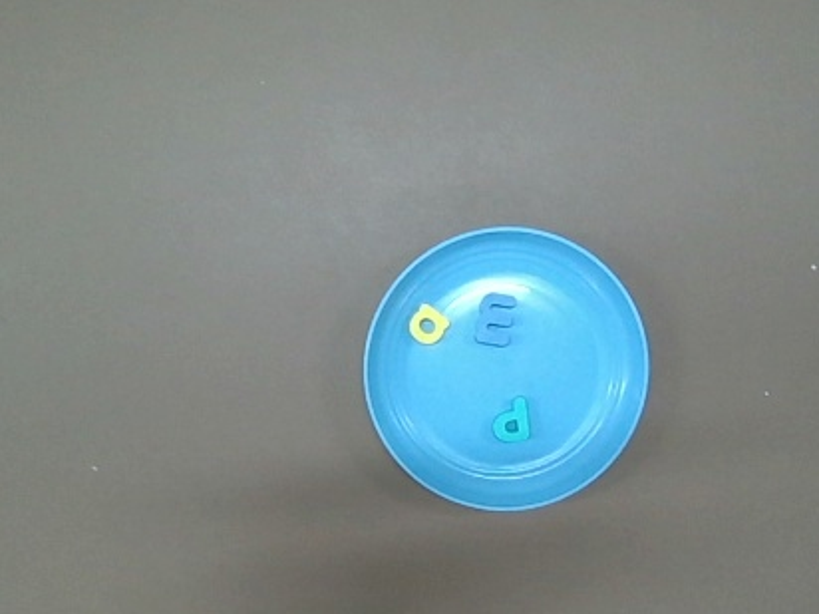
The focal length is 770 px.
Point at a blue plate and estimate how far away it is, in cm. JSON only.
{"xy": [505, 360], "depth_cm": 54.9}
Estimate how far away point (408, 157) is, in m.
0.537
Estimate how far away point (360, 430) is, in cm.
55.9
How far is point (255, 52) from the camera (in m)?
0.527
